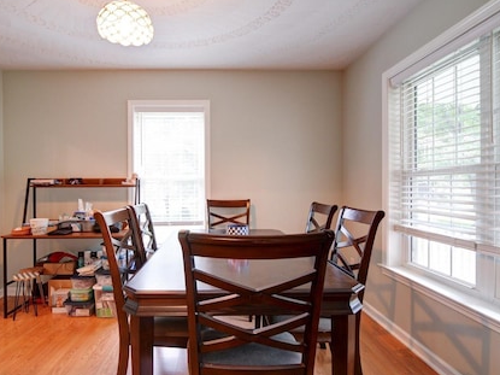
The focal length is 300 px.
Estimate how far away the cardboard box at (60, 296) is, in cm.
287.9
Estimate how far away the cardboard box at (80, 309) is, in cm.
282.0
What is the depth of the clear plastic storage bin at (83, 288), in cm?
283.2
